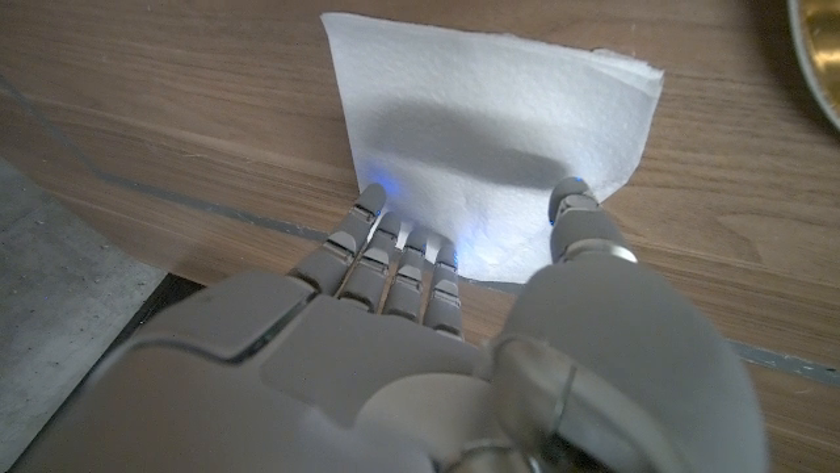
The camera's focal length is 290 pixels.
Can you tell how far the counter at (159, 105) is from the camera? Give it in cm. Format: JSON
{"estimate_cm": 21.2}
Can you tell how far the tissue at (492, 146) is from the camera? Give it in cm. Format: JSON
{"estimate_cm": 14.7}
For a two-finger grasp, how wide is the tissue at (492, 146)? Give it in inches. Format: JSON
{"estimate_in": 5.8}
